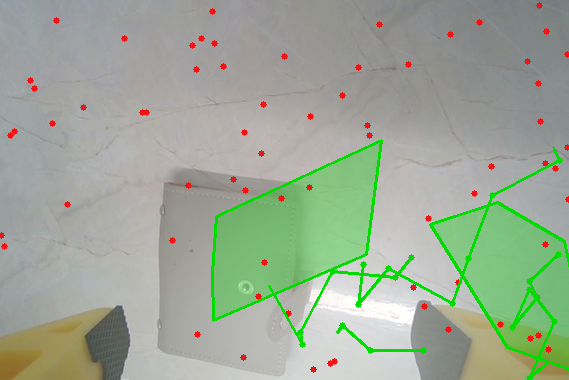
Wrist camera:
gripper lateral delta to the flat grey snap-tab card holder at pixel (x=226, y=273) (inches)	left 0.9
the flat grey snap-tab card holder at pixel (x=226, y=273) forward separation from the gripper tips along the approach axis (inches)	3.8
